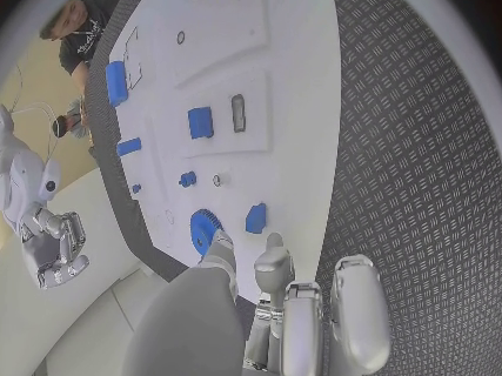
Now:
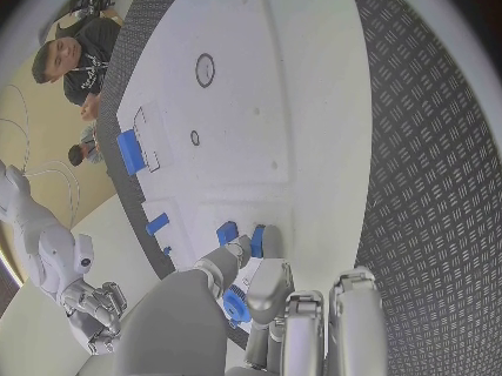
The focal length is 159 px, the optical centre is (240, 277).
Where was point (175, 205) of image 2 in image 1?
[150, 124]
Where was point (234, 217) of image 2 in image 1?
[209, 104]
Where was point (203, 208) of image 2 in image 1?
[179, 112]
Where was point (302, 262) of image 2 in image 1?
[283, 137]
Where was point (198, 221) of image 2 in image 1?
[171, 132]
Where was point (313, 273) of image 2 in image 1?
[296, 149]
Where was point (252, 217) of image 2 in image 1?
[228, 95]
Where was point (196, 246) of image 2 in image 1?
[167, 169]
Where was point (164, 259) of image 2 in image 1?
[135, 216]
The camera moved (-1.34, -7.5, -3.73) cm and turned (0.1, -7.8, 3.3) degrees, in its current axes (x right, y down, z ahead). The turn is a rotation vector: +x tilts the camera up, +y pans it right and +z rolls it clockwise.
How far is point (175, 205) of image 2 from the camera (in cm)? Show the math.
Same point in image 1: (150, 124)
Lens distortion: too large to triangulate
Depth ≈ 21.3 cm
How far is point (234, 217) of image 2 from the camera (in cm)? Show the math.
Same point in image 1: (209, 104)
Lens distortion: too large to triangulate
Depth ≈ 14.9 cm
